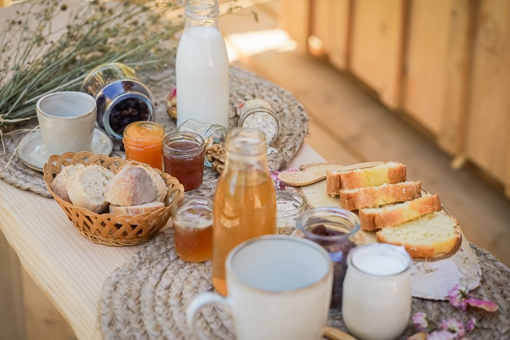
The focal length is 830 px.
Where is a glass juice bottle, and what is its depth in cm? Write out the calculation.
Location: (242, 199)
Endpoints: (224, 294), (254, 128)
Size in pixels = √((254 − 224)² + (294 − 128)²) = 169 px
Physical size ≈ 17.4 cm
Depth = focal length × physical size / size in pixels = 830 × 17.4 / 169 = 85.5 cm
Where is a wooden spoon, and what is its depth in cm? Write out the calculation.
Location: (319, 175)
Endpoints: (281, 181), (383, 162)
Size in pixels = √((383 − 281)² + (181 − 162)²) = 104 px
Physical size ≈ 13.6 cm
Depth = focal length × physical size / size in pixels = 830 × 13.6 / 104 = 108.5 cm
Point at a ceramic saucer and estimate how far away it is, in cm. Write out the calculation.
Location: (41, 154)
Endpoints: (17, 153), (113, 142)
Size in pixels = √((113 − 17)² + (153 − 142)²) = 97 px
Physical size ≈ 13.6 cm
Depth = focal length × physical size / size in pixels = 830 × 13.6 / 97 = 116.4 cm
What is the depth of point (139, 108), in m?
1.224
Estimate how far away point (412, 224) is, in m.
0.979
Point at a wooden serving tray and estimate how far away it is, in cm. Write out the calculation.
Location: (423, 270)
Endpoints: (299, 169), (472, 288)
Size in pixels = √((472 − 299)² + (288 − 169)²) = 210 px
Physical size ≈ 23.1 cm
Depth = focal length × physical size / size in pixels = 830 × 23.1 / 210 = 91.3 cm
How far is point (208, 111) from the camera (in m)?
1.197
